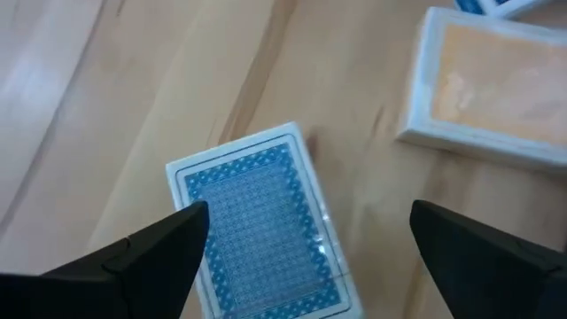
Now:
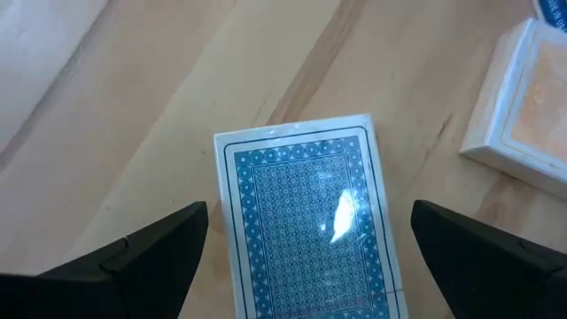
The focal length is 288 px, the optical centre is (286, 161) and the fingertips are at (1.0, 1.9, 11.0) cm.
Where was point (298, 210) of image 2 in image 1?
[244, 215]
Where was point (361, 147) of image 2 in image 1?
[291, 152]
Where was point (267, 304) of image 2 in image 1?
[230, 302]
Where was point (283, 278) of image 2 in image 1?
[240, 277]
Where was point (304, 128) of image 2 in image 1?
[240, 145]
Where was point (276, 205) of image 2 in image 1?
[226, 214]
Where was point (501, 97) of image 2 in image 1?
[417, 83]
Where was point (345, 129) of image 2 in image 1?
[275, 139]
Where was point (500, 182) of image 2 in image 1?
[440, 160]
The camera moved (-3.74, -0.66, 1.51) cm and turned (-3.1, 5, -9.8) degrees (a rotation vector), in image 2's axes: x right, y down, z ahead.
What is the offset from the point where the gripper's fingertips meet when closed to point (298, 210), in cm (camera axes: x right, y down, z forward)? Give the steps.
Same point in image 1: (244, 215)
Lens distortion: small
Corrected for the turn = (244, 215) rotated by (3.1, -5, 9.8) degrees = (211, 190)
Parallax in x = 211 - 298 = -87 px
Pixels from centre = 211 - 286 = -75 px
Depth = (focal length · move right - pixels from centre · move ahead) / parallax = (288 · (-3.74) - (-75) · 1.51) / (-87) = (-1077.12 - (-113.25)) / (-87) = -963.87 / (-87) = 11.1 cm
Right of the camera = (x - centre x) · depth / focal length = (298 - 286) · 11.1 / 288 = 0.5 cm
Down from the camera = (y - centre y) · depth / focal length = (210 - 161) · 11.1 / 288 = 1.9 cm
Offset = (right, down, depth) - fingertips = (0.5, 1.9, 11.1) - (1.0, 1.9, 11.0) = (-0.5, 0.0, 0.1) cm
Between the fingers? yes
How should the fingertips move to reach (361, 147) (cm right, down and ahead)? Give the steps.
Same point in image 1: (291, 152)
Lens distortion: small
Corrected for the turn = (291, 152) rotated by (3.1, -5, 9.8) degrees = (269, 135)
Parallax in x = 269 - 361 = -92 px
Pixels from centre = 269 - 286 = -17 px
Depth = (focal length · move right - pixels from centre · move ahead) / parallax = (288 · (-3.74) - (-17) · 1.51) / (-92) = (-1077.12 - (-25.67)) / (-92) = -1051.45 / (-92) = 11.4 cm
Right of the camera = (x - centre x) · depth / focal length = (361 - 286) · 11.4 / 288 = 3.0 cm
Down from the camera = (y - centre y) · depth / focal length = (147 - 161) · 11.4 / 288 = -0.6 cm
Offset = (right, down, depth) - fingertips = (3.0, -0.6, 11.4) - (1.0, 1.9, 11.0) = (2.0, -2.5, 0.4) cm
Between the fingers? no
